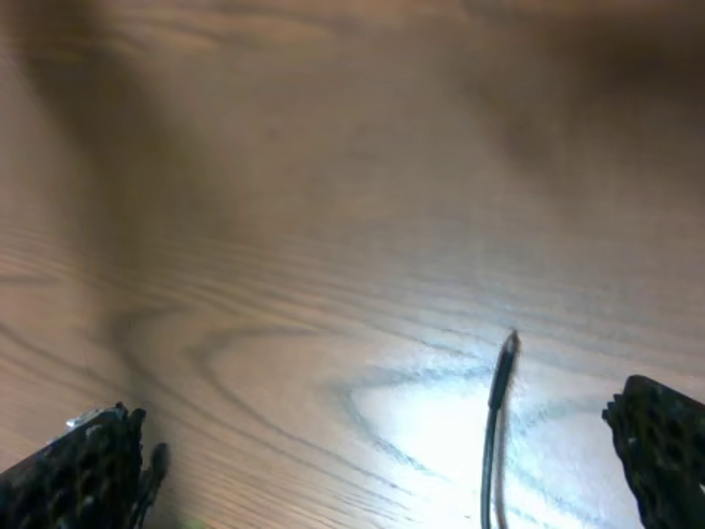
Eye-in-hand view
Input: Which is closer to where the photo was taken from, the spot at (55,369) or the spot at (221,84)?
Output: The spot at (221,84)
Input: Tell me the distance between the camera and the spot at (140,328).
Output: About 36.2cm
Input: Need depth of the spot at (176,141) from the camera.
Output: About 33.7cm
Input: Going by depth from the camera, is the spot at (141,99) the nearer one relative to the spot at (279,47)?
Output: Nope
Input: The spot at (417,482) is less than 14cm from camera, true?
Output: Nope
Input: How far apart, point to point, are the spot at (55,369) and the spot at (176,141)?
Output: About 22.9cm
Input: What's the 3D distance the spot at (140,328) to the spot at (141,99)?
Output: About 17.0cm
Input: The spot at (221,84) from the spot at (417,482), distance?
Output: About 28.0cm
